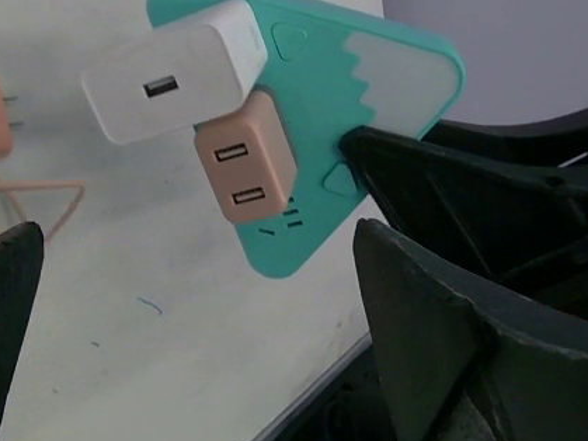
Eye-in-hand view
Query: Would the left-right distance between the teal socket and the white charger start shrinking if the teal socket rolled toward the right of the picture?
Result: No
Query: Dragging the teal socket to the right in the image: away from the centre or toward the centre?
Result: Away from the centre
